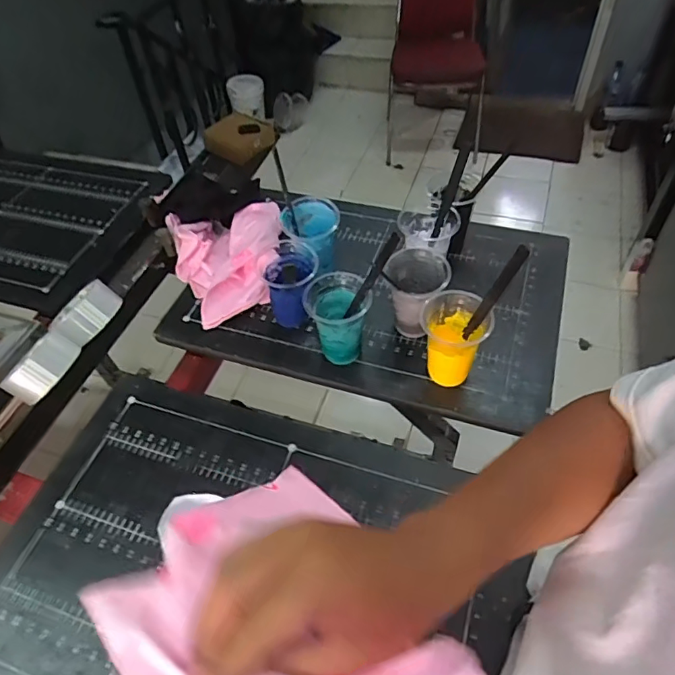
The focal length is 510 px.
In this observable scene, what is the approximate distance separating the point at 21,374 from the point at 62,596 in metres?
0.284

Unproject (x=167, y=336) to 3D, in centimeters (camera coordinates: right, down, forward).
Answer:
(-26.3, -0.2, 79.2)

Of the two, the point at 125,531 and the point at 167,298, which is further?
the point at 167,298

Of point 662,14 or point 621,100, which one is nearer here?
point 662,14

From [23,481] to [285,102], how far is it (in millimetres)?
2378

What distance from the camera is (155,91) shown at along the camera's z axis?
89.84 inches

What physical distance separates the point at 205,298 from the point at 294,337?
15.9cm

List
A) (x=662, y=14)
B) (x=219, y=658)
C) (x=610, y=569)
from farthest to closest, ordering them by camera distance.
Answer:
(x=662, y=14), (x=610, y=569), (x=219, y=658)

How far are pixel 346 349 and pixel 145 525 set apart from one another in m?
0.330

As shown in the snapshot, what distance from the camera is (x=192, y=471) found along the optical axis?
25.42 inches

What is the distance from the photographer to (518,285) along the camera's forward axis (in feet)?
2.527

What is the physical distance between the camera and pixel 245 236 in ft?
2.858

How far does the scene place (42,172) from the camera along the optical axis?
3.581ft

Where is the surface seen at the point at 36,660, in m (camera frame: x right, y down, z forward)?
(-0.316, 0.338, 0.535)

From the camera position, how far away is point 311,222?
79.2 centimetres

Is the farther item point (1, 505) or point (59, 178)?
point (59, 178)

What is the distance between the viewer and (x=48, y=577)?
582mm

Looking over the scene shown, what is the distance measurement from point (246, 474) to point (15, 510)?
30.1cm

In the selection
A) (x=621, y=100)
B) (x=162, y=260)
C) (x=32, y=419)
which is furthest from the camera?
(x=621, y=100)

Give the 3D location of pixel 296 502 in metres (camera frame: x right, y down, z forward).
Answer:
(-0.033, 0.132, 0.409)

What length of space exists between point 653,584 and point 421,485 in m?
0.337

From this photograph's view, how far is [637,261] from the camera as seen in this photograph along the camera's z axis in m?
1.518

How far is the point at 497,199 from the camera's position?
1.841 meters
